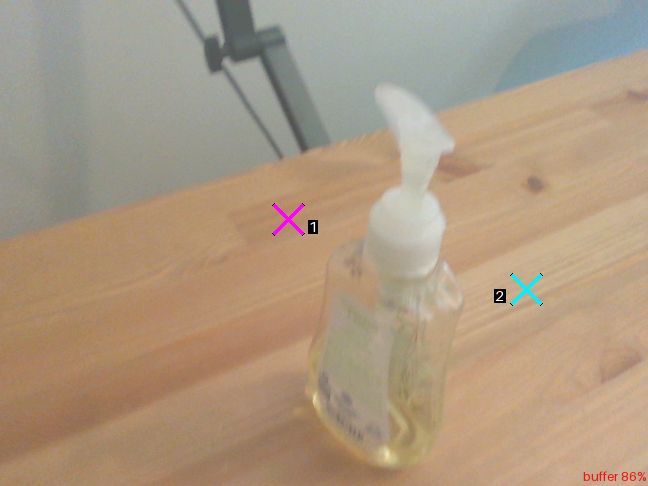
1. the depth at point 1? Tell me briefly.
Estimated at 431 millimeters.
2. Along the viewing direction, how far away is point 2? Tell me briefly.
The camera is 395 millimeters from point 2.
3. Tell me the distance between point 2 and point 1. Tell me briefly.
I get 165 millimeters.
